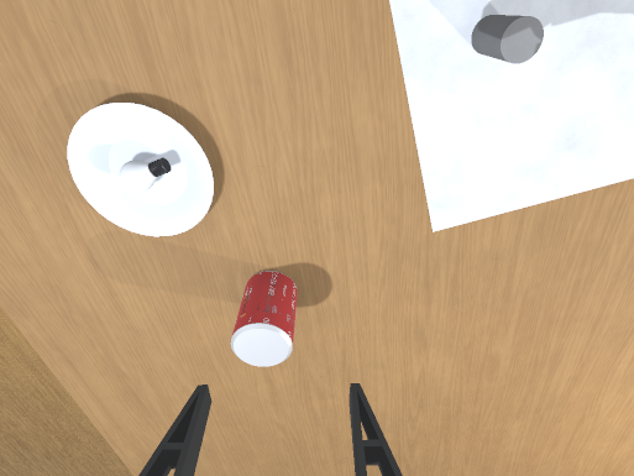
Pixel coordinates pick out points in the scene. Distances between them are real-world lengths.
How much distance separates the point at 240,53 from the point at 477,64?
239mm

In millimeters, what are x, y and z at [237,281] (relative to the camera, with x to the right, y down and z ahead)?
(-112, 62, 525)

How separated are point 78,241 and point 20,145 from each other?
5.09 inches

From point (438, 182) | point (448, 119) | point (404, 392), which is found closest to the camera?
point (448, 119)

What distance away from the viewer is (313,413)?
687 mm

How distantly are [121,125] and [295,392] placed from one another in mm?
500

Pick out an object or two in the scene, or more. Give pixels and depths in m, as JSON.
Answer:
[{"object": "bulb", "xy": [142, 173], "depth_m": 0.408}, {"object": "can", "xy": [266, 319], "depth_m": 0.429}, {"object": "cylinder", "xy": [508, 37], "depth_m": 0.301}, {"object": "plate", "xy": [145, 142], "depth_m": 0.421}]

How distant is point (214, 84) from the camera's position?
39.2cm

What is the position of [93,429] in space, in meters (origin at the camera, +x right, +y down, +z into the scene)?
(-1.143, 0.982, 1.885)

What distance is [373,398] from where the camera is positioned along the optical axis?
0.662m

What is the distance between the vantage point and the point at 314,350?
59.8cm

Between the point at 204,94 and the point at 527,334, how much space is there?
1.874ft

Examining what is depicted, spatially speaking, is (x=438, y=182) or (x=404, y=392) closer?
(x=438, y=182)

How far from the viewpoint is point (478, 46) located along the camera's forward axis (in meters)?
0.351

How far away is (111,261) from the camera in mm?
510

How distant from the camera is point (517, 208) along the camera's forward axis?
1.506ft

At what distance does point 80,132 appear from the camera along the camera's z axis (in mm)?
401

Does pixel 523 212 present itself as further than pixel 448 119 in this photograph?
Yes
